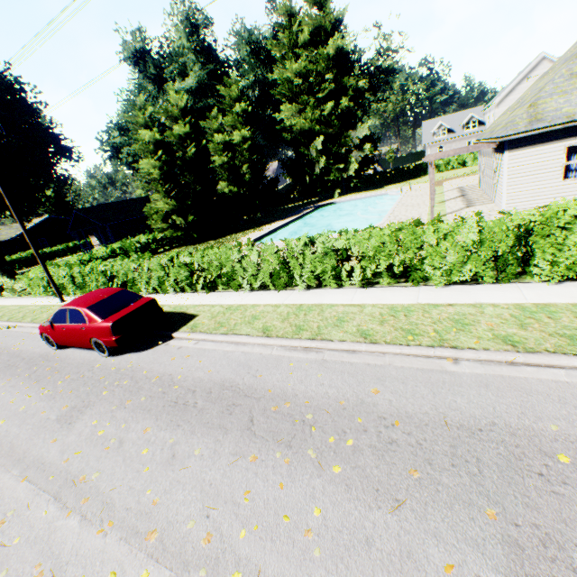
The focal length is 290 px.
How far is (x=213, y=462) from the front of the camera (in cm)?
440

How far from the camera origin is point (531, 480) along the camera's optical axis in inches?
129

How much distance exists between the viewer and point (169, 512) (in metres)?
3.83

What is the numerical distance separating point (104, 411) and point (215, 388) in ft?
8.04

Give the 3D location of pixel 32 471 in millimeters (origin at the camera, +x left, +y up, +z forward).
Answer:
(4447, -3192, 5020)

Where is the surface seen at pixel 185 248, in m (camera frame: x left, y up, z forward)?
(9.36, 3.64, 26.16)

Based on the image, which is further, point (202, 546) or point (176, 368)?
point (176, 368)

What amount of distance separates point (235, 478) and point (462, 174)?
39.0 m

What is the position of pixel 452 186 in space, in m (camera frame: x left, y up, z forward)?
(-15.03, 9.40, 26.50)

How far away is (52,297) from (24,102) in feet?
84.3

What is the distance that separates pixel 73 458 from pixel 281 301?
6223 millimetres

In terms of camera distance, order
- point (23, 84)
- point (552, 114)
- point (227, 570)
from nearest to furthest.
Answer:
point (227, 570) < point (552, 114) < point (23, 84)

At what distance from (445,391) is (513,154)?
46.1 ft

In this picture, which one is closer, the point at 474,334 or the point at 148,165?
the point at 474,334

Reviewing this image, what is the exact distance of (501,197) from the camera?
14344 millimetres

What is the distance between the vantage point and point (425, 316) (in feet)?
22.1

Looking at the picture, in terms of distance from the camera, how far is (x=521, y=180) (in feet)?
44.6

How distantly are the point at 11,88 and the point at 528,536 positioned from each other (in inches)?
1843

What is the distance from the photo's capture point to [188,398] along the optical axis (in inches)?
236

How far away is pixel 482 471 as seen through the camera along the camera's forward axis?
347 centimetres

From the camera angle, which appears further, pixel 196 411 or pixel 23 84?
pixel 23 84

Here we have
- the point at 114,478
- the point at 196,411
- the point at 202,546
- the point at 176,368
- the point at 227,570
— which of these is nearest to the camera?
the point at 227,570

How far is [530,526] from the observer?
114 inches
